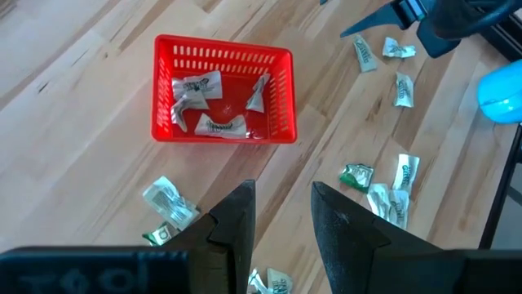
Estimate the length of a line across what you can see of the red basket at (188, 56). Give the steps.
Physical size ≈ 15.1 cm
Edge pixels: (152, 88), (293, 90)
Apparent size = √((293 − 152)² + (90 − 88)²) = 141 px
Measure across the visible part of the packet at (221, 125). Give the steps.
Physical size ≈ 6.0 cm
Edge pixels: (197, 125), (246, 127)
Apparent size = √((246 − 197)² + (127 − 125)²) = 49 px
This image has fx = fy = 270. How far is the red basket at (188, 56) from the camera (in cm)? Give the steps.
Depth = focal length × physical size ÷ apparent size = 270 × 15.1 ÷ 141 = 28.9 cm
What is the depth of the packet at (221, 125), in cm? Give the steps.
Depth = focal length × physical size ÷ apparent size = 270 × 6.0 ÷ 49 = 33.1 cm
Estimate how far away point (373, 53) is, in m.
0.422
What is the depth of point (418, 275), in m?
0.047
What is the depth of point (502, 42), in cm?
51.2
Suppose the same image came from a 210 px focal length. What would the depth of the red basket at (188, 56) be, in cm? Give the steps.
Depth = focal length × physical size ÷ apparent size = 210 × 15.1 ÷ 141 = 22.5 cm
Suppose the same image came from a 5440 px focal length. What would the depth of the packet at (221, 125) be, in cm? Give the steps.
Depth = focal length × physical size ÷ apparent size = 5440 × 6.0 ÷ 49 = 666.1 cm
